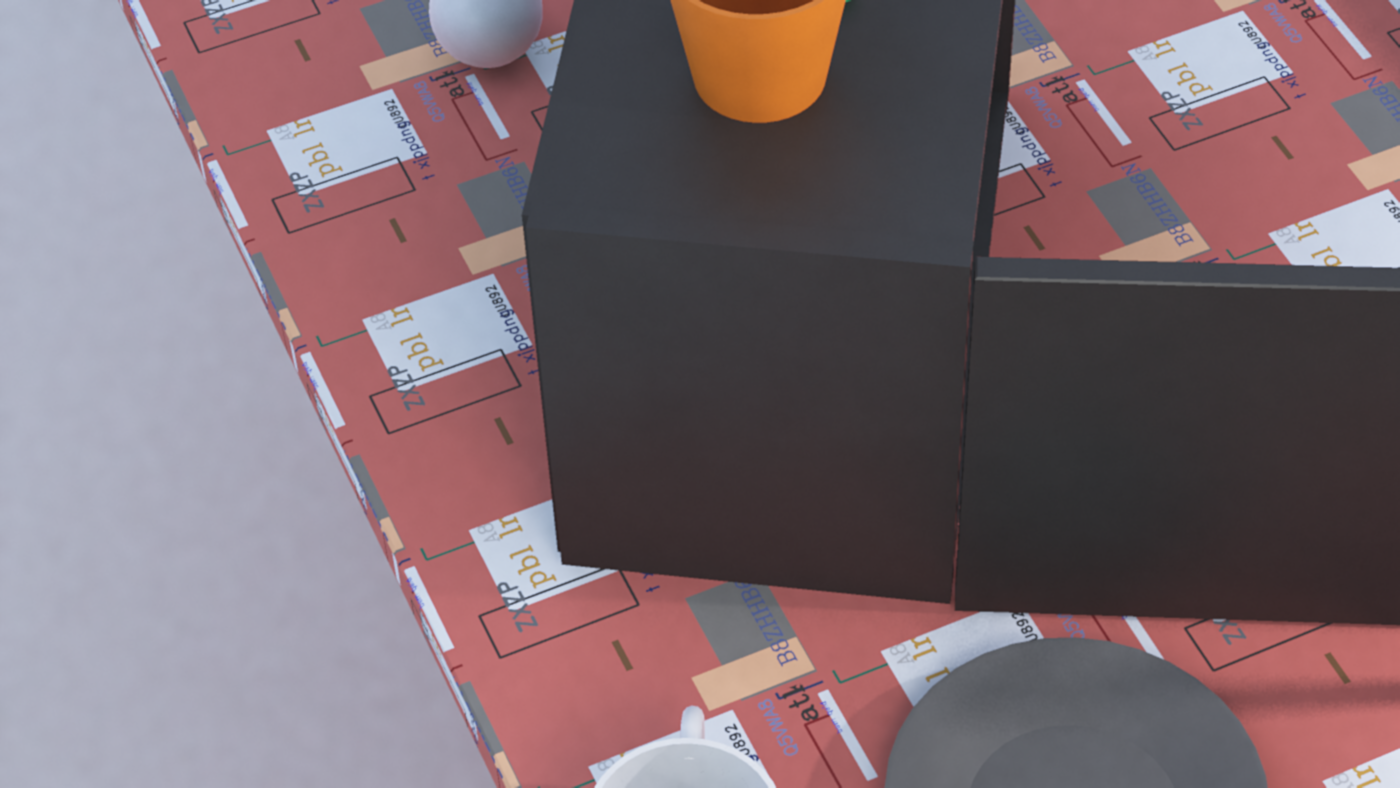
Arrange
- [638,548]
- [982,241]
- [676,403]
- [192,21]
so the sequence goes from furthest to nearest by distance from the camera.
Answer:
[192,21] > [982,241] > [638,548] > [676,403]

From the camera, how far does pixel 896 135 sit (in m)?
1.452

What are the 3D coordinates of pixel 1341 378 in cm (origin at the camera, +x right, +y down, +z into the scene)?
(29.4, -0.7, 143.3)

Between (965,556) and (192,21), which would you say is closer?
(965,556)

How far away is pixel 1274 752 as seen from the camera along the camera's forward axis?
5.049 ft

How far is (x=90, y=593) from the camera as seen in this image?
2489 mm

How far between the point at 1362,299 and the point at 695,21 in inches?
12.71

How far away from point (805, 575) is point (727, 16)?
1.104 feet

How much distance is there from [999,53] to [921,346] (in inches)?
15.20

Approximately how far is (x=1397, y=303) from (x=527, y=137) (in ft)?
1.976

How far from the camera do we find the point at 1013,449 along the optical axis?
148.8 cm

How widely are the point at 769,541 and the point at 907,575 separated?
7.3 cm

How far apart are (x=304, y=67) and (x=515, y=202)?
17.2cm

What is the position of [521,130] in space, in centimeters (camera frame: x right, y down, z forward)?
(-10.4, -15.4, 182.1)

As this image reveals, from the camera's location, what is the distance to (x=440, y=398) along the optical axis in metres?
1.696

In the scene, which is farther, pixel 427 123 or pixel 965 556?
pixel 427 123

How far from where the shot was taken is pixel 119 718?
2.413 metres

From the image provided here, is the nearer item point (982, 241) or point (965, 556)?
point (965, 556)

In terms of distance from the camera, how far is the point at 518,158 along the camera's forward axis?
1807 millimetres

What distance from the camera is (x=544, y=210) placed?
1.427 meters

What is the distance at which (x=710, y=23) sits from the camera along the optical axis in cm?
140.1

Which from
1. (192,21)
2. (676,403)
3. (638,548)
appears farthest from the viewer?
(192,21)

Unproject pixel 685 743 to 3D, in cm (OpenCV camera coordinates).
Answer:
(-0.7, 16.2, 145.0)
